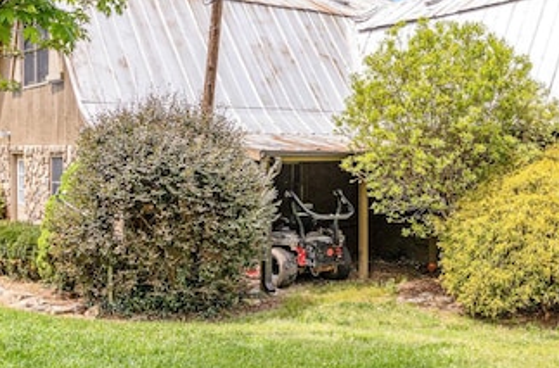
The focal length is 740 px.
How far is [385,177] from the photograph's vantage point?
10.8m

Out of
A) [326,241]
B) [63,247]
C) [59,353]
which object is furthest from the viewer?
[326,241]

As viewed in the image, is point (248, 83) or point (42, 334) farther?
point (248, 83)

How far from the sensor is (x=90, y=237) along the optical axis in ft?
30.6

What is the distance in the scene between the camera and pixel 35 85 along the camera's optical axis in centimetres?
1523

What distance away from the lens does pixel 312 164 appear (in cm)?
1555

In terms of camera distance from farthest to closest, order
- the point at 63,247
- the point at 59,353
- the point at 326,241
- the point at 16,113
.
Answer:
the point at 16,113 > the point at 326,241 > the point at 63,247 > the point at 59,353

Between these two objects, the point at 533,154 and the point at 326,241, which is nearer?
the point at 533,154

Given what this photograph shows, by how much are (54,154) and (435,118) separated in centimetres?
783

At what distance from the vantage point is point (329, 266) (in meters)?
11.9

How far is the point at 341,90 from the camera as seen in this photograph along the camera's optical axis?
15079 millimetres

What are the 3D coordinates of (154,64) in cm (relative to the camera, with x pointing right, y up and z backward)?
(-225, 217, -1341)

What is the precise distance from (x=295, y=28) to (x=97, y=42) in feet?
15.0

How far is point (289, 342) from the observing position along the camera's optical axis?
7414 mm

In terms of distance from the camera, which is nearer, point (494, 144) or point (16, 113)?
point (494, 144)

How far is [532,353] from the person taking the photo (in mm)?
7048

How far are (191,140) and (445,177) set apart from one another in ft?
12.0

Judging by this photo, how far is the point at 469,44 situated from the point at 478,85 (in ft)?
2.58

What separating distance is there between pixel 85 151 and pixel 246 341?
3.77m

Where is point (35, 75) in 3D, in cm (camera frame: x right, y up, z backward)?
(-502, 226, -1545)

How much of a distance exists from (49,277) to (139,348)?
4239 millimetres

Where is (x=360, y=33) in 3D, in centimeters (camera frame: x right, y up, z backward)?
(187, 346, -1666)

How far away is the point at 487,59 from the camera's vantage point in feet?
33.0
